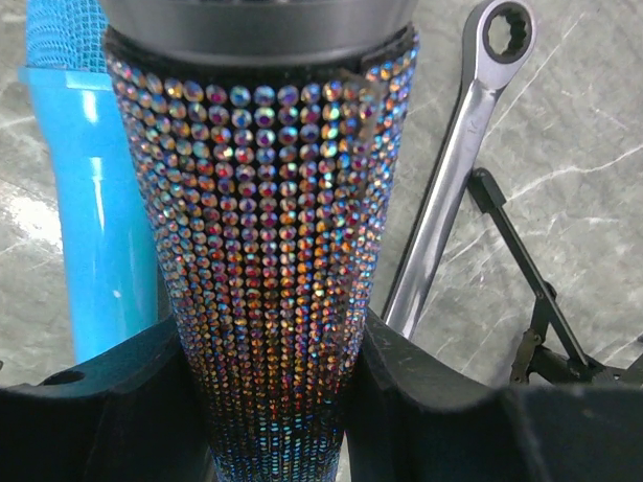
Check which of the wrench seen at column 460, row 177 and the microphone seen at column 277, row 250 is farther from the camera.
My answer is the wrench.
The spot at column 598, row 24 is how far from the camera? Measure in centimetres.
23 centimetres from the camera.
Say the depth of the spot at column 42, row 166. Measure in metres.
About 0.18 metres.
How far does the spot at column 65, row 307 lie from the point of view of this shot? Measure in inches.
8 inches from the camera.
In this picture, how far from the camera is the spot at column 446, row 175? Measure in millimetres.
About 223 millimetres.
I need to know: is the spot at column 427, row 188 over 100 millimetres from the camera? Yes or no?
yes
